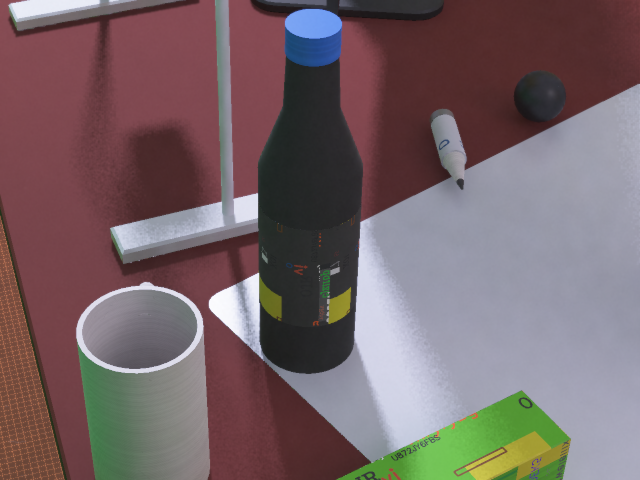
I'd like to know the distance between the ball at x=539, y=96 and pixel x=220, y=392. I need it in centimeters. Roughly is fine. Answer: 36cm.
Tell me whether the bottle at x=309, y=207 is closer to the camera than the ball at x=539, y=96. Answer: Yes.
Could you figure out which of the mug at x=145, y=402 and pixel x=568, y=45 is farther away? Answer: Pixel x=568, y=45.
